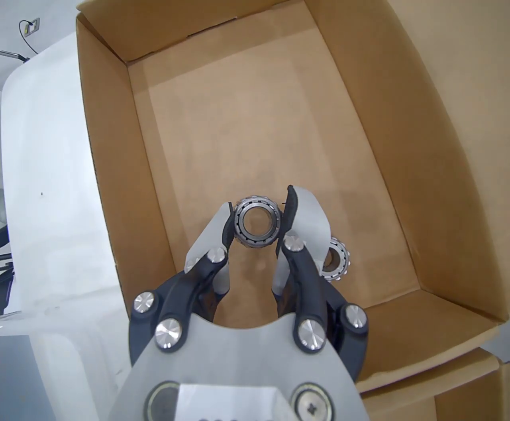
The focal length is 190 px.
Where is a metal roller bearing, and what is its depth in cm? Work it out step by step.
Position in the image: (248, 239)
Edge pixels: (257, 195), (257, 247)
Size in the image = 247 − 195 = 52 px
Real size ≈ 3.4 cm
Depth = focal length × real size / size in the image = 190 × 3.4 / 52 = 12.4 cm
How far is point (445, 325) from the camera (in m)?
0.11
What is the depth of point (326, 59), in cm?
17.0
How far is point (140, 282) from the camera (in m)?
0.13
